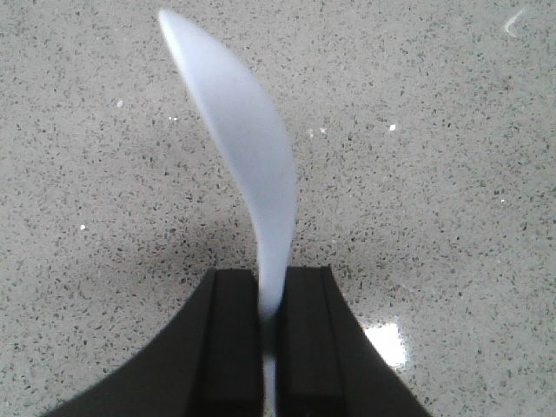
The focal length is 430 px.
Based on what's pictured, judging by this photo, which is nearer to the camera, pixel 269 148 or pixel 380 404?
pixel 380 404

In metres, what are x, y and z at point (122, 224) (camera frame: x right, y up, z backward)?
(-0.087, -0.021, -0.258)

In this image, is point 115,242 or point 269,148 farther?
point 115,242

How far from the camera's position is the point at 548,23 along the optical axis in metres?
0.287

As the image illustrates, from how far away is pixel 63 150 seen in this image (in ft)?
0.875

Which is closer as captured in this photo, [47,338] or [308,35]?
[47,338]

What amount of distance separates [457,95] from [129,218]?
21.9cm

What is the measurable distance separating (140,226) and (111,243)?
19 millimetres

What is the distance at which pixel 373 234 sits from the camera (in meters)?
0.259

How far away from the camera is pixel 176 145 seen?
26.8 centimetres

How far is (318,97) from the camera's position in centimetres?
27.6

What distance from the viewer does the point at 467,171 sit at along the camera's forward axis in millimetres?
267

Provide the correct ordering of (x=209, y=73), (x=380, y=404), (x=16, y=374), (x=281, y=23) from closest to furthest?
(x=380, y=404)
(x=209, y=73)
(x=16, y=374)
(x=281, y=23)

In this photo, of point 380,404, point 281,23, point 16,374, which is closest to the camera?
point 380,404

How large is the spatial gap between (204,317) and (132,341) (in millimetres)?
183

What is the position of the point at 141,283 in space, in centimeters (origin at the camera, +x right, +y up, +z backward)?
(-7.4, -5.5, -25.2)

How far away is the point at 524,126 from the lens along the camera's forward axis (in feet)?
0.895

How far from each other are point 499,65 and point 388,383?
27.1 centimetres

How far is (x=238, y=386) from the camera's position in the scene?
7.4cm

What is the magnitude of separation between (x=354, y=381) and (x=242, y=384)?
0.019 m

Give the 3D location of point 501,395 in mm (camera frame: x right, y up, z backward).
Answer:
(131, -115, -243)

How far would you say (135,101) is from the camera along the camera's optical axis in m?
0.273

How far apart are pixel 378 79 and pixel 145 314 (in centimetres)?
20.4
